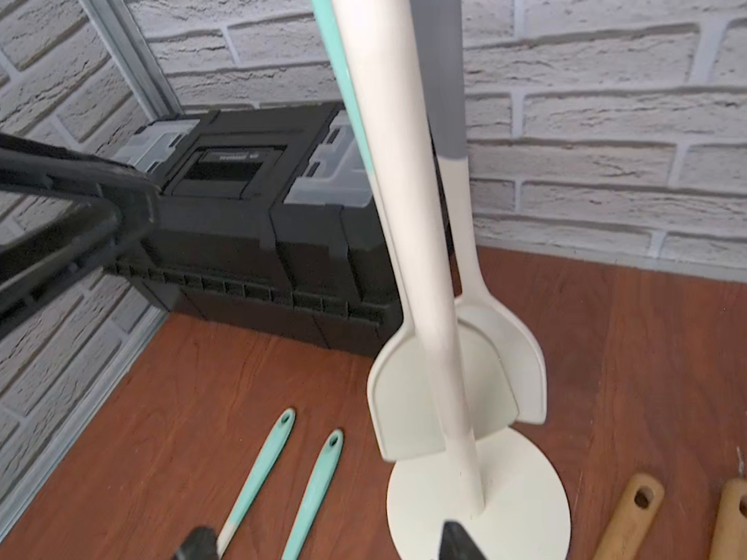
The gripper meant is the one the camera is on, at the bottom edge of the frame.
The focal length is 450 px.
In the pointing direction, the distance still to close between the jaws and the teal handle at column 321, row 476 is two hundred forty-one millimetres.
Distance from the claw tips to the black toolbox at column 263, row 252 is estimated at three hundred twenty-eight millimetres.
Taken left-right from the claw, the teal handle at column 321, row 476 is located nine millimetres left.
